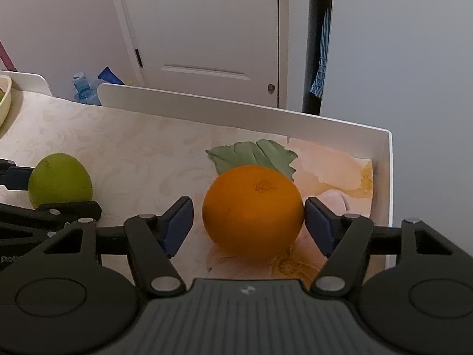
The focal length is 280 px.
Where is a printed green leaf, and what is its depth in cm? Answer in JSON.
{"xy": [254, 154], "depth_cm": 21.3}
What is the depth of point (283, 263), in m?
0.158
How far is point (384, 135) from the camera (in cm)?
17.8
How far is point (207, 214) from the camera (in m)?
0.132
